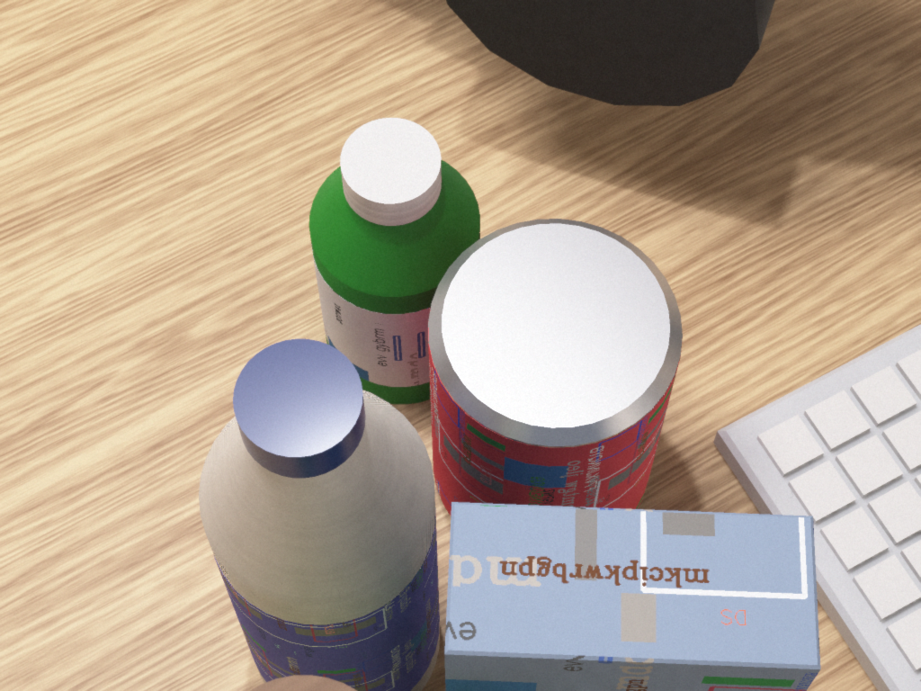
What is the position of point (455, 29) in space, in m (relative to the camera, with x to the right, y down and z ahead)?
(-0.002, -0.124, 0.685)

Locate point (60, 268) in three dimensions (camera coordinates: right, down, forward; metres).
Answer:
(-0.146, -0.028, 0.639)

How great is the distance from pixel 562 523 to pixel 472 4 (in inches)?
9.01

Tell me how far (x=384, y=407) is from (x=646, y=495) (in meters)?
0.170

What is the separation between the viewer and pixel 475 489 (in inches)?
21.45

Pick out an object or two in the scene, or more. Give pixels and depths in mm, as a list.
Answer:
- bottle [325, 524]: 427 mm

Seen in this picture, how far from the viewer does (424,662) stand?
547 millimetres

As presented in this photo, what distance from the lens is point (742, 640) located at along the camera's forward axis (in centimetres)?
40.1

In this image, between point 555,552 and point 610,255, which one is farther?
point 610,255

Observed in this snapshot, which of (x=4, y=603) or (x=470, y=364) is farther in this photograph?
(x=4, y=603)

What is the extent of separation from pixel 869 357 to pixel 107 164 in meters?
0.288

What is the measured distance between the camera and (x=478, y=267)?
514 mm

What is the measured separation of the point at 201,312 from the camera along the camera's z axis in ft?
2.069

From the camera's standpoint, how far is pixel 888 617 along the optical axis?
0.567 m

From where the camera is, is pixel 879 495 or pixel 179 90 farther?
pixel 179 90

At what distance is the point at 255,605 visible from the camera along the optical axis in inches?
18.20

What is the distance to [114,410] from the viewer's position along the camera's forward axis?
2.014 ft

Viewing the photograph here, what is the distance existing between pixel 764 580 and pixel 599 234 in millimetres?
145
